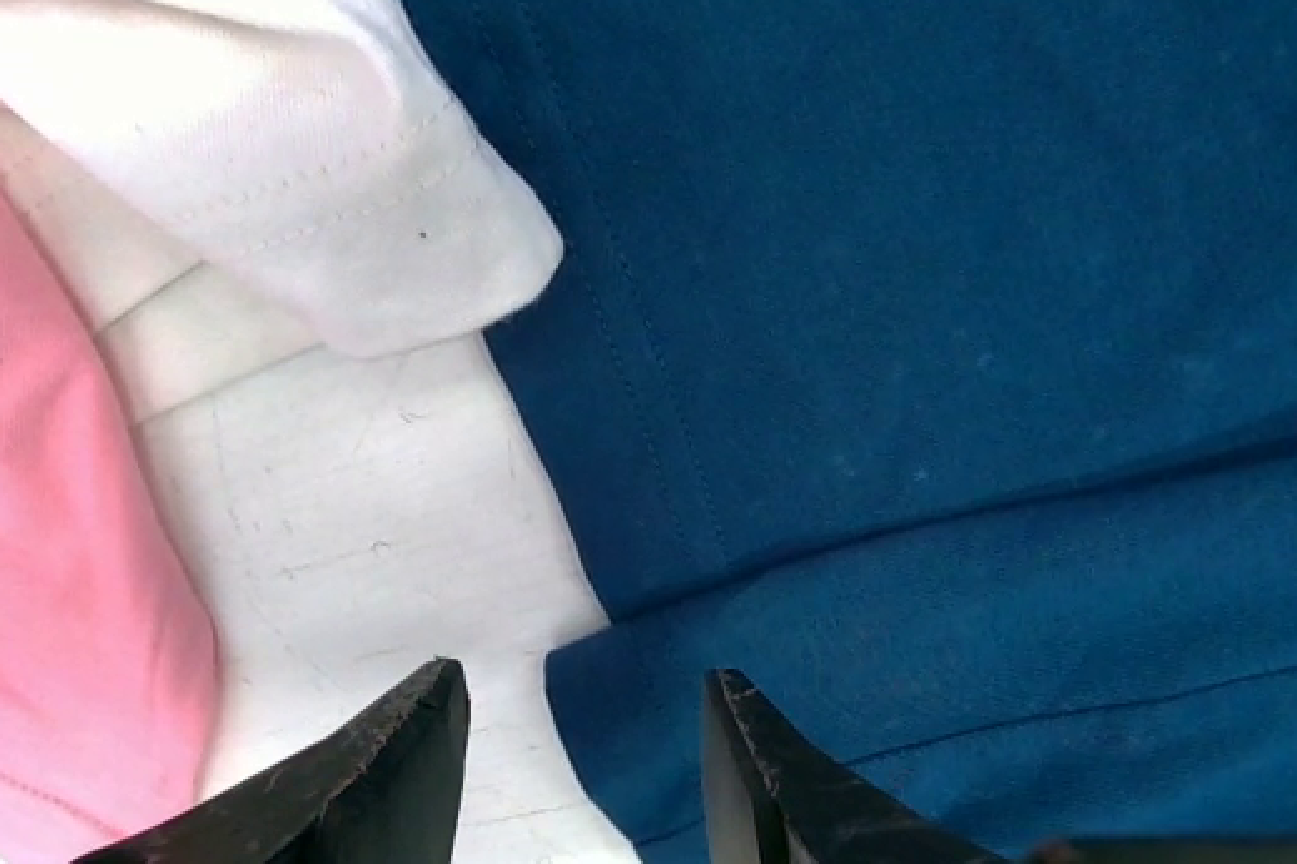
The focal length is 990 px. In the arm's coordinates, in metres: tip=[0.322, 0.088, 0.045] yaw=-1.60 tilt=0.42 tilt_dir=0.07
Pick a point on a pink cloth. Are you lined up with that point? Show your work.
Pink cloth: pixel (23, 649)
Spot straight below the gripper: (594, 588)
Gap right in the image ~ -0.110 m
Gap up in the image ~ -0.014 m
Image right, in the arm's axes = (cos(yaw), sin(yaw)) = (cos(-1.60), sin(-1.60)) = (-0.029, -1.000)
Image up, in the arm's axes = (-sin(yaw), cos(yaw)) = (1.000, -0.029)
Move = gap right * image right + gap up * image up = -0.110 * (-0.029, -1.000) + (-0.014) * (1.000, -0.029) = (-0.011, 0.110) m
New position = tip + move = (0.322, 0.088) + (-0.011, 0.110) = (0.311, 0.198) m
Length of the move = sqrt((-0.011)**2 + 0.110**2) = 0.111 m
Lined up (within 0.02 m)? 0.111 >= 0.02, so no
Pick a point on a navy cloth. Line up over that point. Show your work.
Navy cloth: pixel (970, 374)
Spot straight below the gripper: (594, 588)
Gap right in the image ~ 0.061 m
Gap up in the image ~ 0.041 m
Image right, in the arm's axes = (cos(yaw), sin(yaw)) = (cos(-1.60), sin(-1.60)) = (-0.029, -1.000)
Image up, in the arm's axes = (-sin(yaw), cos(yaw)) = (1.000, -0.029)
Move = gap right * image right + gap up * image up = 0.061 * (-0.029, -1.000) + 0.041 * (1.000, -0.029) = (0.039, -0.062) m
New position = tip + move = (0.322, 0.088) + (0.039, -0.062) = (0.361, 0.026) m
Length of the move = sqrt(0.039**2 + (-0.062)**2) = 0.073 m
Lined up already (within 0.02 m)? 0.073 >= 0.02, so no
